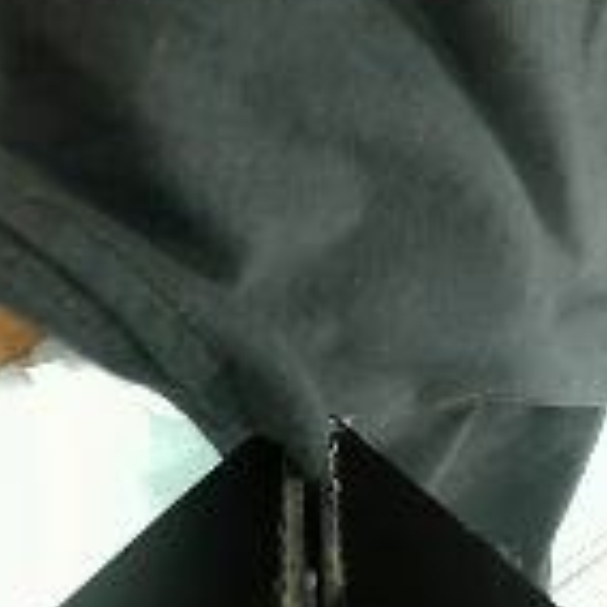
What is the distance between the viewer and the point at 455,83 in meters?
0.19

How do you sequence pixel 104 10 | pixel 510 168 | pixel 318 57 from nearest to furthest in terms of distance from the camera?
pixel 104 10 < pixel 318 57 < pixel 510 168

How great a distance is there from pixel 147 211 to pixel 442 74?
0.222ft

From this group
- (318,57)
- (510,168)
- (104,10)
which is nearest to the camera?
(104,10)

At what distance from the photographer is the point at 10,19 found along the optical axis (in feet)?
0.40

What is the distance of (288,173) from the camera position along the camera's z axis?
170 mm

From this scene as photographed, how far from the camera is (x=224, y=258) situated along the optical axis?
16.6cm

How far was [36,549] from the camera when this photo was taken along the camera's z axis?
0.17m

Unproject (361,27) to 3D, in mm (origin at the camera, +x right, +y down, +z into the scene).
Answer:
(9, -45, 168)

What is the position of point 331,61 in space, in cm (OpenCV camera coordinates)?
(0.5, -3.9, 16.7)

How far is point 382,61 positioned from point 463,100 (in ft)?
0.09

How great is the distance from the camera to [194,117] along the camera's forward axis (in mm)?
148

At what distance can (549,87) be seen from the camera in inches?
7.97

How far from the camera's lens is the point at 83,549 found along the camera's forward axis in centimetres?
18.4

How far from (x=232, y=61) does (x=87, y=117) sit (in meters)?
0.03

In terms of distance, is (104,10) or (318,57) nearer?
(104,10)

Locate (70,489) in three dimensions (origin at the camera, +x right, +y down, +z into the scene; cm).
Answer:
(-3.9, 3.1, 17.2)

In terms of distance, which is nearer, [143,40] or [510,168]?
[143,40]

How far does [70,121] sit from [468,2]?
76mm

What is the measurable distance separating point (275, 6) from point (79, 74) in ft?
0.11

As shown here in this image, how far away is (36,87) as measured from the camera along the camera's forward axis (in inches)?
5.12
